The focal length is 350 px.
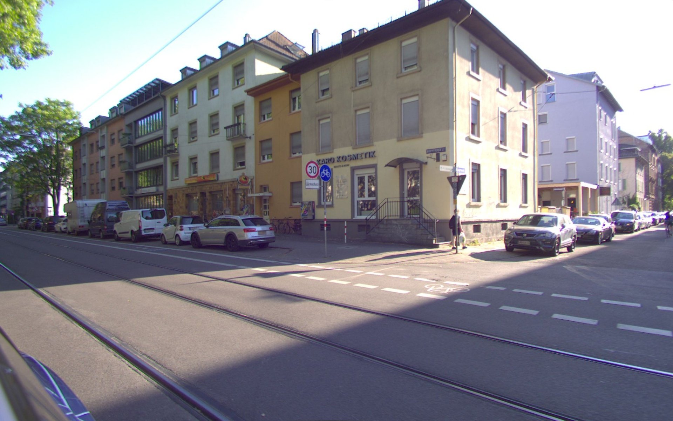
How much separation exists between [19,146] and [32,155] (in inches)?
523

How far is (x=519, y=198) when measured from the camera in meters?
20.3

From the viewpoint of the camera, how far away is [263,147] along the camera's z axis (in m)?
24.8

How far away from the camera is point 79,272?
30.7 ft

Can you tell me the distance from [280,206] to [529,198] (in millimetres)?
15750

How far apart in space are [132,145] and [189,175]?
1354 cm

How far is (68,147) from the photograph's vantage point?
6293 cm

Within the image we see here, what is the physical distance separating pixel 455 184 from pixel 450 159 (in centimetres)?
249

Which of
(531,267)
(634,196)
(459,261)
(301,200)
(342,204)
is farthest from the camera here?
(634,196)

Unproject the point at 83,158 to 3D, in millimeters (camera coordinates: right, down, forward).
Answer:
(-37127, -7421, 52483)

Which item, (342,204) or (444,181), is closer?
(444,181)

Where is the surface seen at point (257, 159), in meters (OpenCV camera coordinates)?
(-5.23, -3.44, 24.91)

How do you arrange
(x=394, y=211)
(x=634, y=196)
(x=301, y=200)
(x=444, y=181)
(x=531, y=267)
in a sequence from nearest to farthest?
(x=531, y=267)
(x=444, y=181)
(x=394, y=211)
(x=301, y=200)
(x=634, y=196)

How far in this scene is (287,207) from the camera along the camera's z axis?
22.8 metres

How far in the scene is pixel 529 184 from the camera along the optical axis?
21.7 meters

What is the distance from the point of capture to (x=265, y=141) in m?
24.6

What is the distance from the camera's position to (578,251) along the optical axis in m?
13.6

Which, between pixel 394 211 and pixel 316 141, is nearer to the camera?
pixel 394 211

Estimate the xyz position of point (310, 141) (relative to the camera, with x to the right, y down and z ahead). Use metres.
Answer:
(-1.21, -3.80, 20.27)

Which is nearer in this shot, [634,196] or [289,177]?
[289,177]

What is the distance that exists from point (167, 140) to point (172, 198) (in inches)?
228

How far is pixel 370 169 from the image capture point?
17.8 meters

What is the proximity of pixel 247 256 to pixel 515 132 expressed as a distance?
54.7 ft
